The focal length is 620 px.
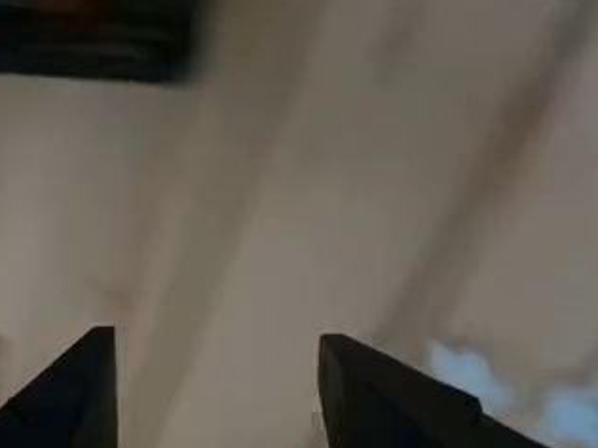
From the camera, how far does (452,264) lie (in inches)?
7.54

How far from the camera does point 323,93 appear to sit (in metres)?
0.18

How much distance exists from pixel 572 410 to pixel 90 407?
0.17 meters

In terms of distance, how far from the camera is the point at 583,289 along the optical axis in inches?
7.45

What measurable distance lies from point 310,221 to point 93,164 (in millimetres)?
72

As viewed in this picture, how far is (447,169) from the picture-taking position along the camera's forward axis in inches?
7.25

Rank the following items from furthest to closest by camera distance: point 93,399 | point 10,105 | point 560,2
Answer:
point 10,105 > point 560,2 > point 93,399

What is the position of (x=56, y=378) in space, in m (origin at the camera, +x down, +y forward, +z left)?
(0.021, 0.077, 0.032)

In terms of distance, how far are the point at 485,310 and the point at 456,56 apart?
7.4 cm

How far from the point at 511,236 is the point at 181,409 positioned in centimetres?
12.4

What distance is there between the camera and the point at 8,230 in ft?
0.67

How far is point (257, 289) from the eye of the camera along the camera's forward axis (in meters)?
0.20

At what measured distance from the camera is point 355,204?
0.19 meters

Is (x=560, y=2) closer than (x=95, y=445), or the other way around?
(x=95, y=445)

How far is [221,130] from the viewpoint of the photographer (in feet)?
0.61

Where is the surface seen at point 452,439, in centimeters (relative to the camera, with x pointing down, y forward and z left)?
(2.4, 7.1, -1.7)

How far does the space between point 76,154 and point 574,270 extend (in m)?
0.15

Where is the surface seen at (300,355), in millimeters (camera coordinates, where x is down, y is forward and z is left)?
(44, 205, 0)

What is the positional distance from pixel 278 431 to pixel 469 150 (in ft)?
0.37

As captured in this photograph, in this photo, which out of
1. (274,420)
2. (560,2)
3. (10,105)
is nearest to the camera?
(560,2)

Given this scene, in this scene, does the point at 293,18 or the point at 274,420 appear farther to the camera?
the point at 274,420

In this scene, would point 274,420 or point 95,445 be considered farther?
point 274,420

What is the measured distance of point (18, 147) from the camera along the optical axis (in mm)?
195
